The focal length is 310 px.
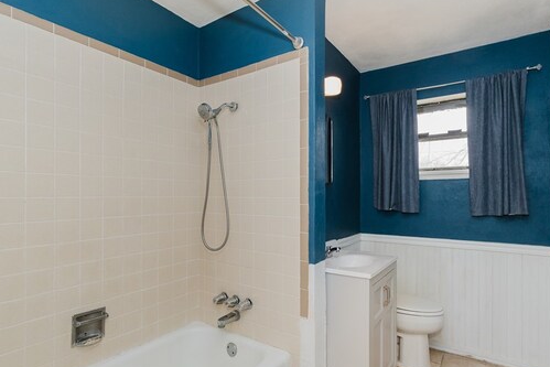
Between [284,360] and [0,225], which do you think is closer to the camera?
[0,225]

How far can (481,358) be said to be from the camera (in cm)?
230

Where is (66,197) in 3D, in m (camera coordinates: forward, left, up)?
(1.46, 0.97, -0.07)

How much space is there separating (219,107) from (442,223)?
201 cm

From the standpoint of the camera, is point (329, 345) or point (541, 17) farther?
point (541, 17)

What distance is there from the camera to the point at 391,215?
108 inches

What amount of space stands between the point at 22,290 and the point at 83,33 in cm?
121

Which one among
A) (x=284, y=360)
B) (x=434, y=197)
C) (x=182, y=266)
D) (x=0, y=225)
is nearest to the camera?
(x=0, y=225)

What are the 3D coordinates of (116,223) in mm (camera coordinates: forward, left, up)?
(1640, 837, -213)

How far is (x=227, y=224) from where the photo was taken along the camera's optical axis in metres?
1.95

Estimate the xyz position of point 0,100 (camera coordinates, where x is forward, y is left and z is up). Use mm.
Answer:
(1281, 1107, 332)

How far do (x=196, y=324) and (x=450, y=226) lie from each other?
2103 millimetres

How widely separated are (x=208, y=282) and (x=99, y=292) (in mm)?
664

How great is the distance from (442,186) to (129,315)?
2460mm

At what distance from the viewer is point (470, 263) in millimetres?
2394

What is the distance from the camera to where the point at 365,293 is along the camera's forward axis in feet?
5.31

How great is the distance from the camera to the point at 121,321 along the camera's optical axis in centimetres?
164

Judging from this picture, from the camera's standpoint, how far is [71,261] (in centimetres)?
147

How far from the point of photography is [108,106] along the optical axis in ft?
5.36

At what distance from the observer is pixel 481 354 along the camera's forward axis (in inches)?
90.8

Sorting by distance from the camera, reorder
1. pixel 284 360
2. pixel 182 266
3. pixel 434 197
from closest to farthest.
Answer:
pixel 284 360
pixel 182 266
pixel 434 197

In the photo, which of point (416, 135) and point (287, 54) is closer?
point (287, 54)

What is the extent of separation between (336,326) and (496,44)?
2402mm
